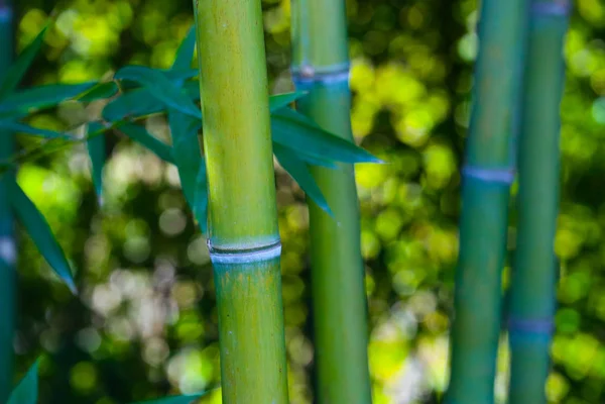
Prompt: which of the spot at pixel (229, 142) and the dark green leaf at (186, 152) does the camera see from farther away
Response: The dark green leaf at (186, 152)

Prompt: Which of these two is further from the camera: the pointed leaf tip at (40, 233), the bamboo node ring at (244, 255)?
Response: The pointed leaf tip

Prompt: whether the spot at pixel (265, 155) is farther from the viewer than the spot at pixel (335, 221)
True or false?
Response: False

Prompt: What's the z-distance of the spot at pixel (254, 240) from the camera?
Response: 75.1 cm

